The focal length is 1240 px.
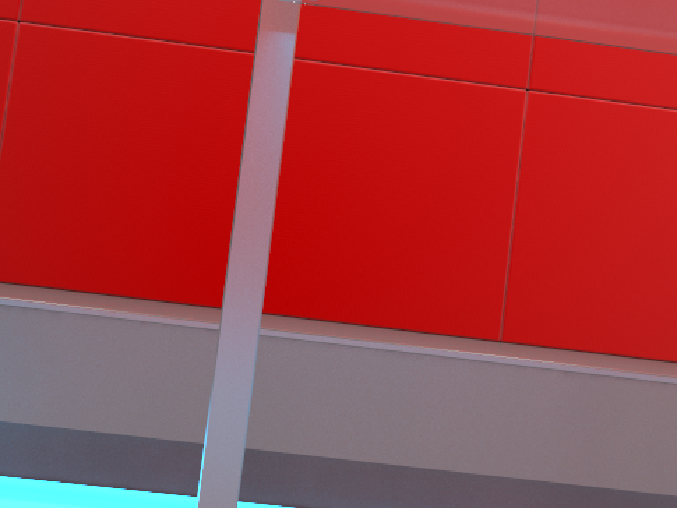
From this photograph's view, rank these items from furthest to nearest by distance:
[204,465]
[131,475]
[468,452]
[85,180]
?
[85,180] → [131,475] → [468,452] → [204,465]

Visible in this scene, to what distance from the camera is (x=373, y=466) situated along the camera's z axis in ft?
5.88

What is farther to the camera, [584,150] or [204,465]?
[584,150]

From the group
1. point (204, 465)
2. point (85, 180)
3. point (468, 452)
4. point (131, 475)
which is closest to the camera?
point (204, 465)

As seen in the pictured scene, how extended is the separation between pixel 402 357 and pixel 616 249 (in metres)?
0.97

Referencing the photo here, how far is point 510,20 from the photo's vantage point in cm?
70

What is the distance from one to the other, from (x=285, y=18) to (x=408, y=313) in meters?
1.66

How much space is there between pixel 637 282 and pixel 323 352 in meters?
1.05

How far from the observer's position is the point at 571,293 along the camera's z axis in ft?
7.98

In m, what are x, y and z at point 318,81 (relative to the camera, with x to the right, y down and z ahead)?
(-0.04, -0.34, 2.40)

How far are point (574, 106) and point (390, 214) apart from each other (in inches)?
16.8

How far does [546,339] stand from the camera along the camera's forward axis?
2.42 meters

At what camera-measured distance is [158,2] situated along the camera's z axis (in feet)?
7.82

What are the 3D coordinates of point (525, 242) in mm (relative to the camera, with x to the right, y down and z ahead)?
(367, -24, 2425)

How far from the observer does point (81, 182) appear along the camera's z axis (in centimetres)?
236

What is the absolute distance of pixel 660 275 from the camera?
2.44 m

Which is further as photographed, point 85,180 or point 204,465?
point 85,180

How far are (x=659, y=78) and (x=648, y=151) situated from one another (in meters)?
0.15

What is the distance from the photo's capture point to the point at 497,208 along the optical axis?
242 centimetres

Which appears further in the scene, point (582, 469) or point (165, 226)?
point (165, 226)

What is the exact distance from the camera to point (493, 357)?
63.2 inches

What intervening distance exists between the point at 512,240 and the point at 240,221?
1705 mm

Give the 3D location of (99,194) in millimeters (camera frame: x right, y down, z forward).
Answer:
(-455, -114, 2366)
